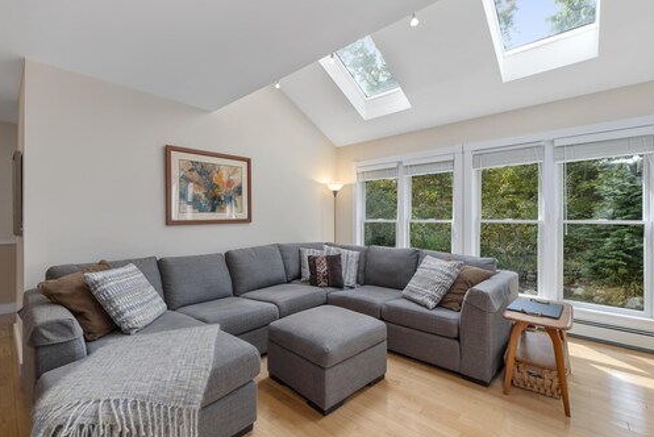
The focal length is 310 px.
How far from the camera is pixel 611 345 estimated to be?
285 cm

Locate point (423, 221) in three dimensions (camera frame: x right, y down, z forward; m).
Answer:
(1.28, 0.04, 4.15)

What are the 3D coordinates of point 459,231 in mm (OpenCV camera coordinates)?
(1592, 148, 3725)

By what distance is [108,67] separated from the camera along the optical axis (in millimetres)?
2409

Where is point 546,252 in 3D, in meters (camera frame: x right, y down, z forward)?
(2.25, 0.34, 3.20)

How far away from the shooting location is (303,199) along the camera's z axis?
449cm

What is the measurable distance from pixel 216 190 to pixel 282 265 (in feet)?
3.74

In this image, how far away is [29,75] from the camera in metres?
2.26

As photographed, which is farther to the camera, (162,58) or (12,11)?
(162,58)

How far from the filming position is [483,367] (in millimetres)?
2208

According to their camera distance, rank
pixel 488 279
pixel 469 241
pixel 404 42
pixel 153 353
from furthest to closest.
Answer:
pixel 469 241 > pixel 404 42 > pixel 488 279 > pixel 153 353

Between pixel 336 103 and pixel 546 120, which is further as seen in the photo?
pixel 336 103

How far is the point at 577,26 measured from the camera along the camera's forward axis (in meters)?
2.70

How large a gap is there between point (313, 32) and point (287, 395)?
8.07 ft

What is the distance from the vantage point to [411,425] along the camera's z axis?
5.95 feet

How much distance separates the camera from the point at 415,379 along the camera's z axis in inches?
91.9

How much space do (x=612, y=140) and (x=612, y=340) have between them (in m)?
1.82

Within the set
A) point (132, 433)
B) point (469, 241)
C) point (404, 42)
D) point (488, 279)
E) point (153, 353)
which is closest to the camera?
point (132, 433)

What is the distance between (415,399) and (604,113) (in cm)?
304

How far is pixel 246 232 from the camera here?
3.78 m

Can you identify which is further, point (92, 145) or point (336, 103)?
point (336, 103)

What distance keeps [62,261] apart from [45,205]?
1.48 ft

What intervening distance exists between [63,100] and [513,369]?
155 inches
